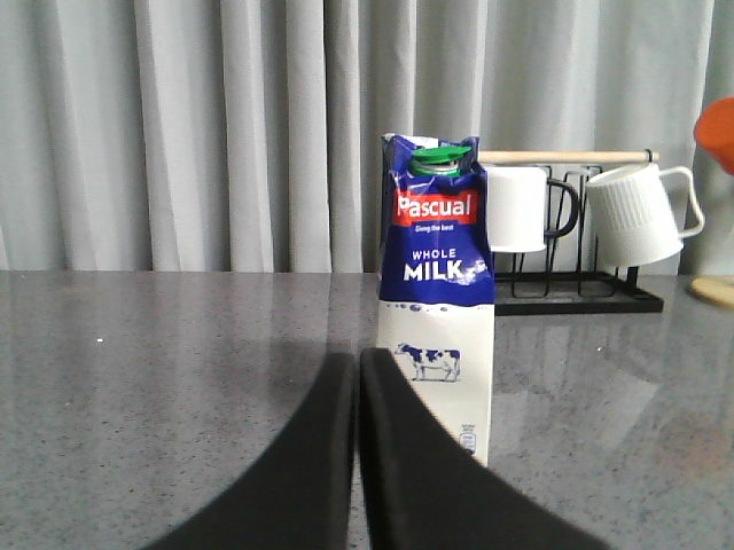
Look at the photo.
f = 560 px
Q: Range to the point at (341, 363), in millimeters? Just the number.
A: 110
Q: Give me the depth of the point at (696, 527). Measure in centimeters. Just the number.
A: 30.5
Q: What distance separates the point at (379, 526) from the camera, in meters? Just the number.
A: 0.074
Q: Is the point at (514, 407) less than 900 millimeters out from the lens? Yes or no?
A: Yes
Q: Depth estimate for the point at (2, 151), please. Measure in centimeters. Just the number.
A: 74.0
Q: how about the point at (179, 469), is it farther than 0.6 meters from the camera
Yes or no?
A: No
